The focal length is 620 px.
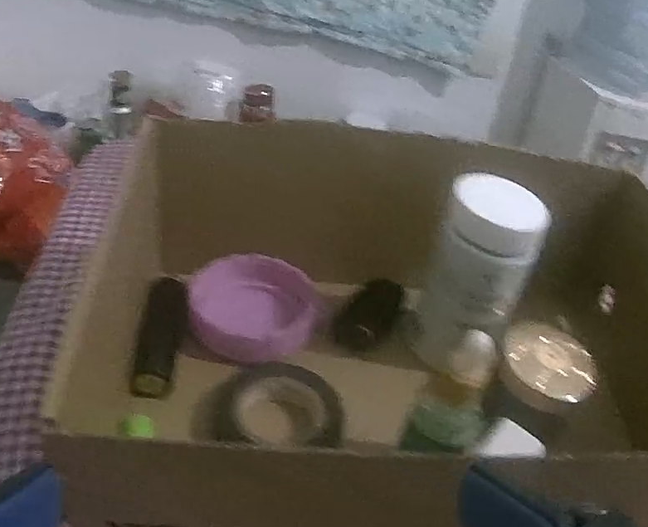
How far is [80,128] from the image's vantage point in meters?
1.184

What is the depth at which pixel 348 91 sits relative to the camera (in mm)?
1440

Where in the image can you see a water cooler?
(626, 33)

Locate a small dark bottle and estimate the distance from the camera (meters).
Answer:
(366, 309), 0.390 meters

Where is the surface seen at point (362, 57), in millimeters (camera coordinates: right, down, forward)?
(96, -478, 1394)

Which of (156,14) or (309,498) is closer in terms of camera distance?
(309,498)

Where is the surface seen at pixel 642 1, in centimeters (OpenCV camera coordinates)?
(70.1, -58.0, 114.5)

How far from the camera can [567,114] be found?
1380mm

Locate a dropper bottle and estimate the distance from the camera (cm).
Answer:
(453, 397), 26.4 cm

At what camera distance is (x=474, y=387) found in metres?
0.260

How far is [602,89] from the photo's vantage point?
128.6 centimetres

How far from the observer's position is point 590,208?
1.302 feet

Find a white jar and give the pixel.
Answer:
(489, 265)

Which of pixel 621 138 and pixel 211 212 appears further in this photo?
pixel 621 138

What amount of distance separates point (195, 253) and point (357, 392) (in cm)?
13.5

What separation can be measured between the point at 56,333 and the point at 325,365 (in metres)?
0.160

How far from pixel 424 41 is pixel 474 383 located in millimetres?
1259

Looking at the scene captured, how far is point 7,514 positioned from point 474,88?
1.527 m

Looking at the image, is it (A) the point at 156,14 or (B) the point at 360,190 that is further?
(A) the point at 156,14

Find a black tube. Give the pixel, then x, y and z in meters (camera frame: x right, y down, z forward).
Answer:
[159,334], at (-0.093, 0.040, 0.343)

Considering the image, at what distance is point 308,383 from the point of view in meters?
0.335

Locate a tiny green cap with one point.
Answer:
[137,425]

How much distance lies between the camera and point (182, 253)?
394 millimetres
